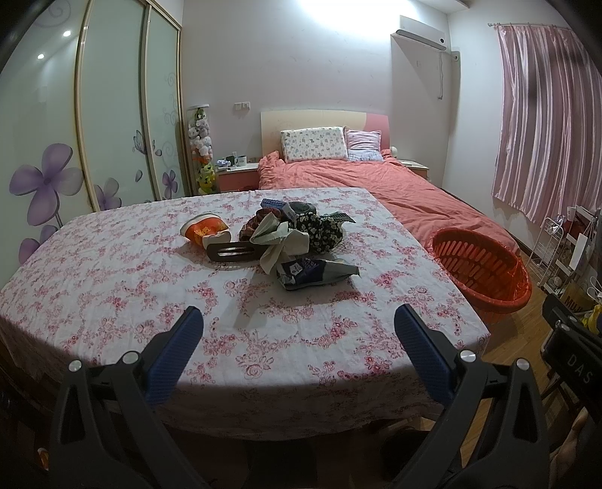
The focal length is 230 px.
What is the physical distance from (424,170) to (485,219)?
1521 mm

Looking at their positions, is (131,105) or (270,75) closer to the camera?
(131,105)

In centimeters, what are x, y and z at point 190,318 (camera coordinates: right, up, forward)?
(-5.3, -3.5, 9.9)

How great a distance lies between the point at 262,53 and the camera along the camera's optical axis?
5.848 ft

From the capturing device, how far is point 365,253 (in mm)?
389

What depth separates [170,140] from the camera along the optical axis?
1769mm

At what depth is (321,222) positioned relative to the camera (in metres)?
0.359

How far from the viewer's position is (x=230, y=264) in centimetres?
36.2

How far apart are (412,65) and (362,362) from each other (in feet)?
10.695

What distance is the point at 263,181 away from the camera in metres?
1.694

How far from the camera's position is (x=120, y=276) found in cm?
32.2

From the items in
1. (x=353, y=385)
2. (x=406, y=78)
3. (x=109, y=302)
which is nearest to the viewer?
(x=353, y=385)

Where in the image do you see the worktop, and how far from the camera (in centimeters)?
(112, 286), 30.0 centimeters

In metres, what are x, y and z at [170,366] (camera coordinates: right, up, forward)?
(-0.052, -0.049, 0.074)

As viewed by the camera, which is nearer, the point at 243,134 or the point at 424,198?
the point at 424,198

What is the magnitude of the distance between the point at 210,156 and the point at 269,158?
64.6 cm

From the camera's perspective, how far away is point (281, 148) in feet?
7.375

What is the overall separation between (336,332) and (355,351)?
0.113 ft
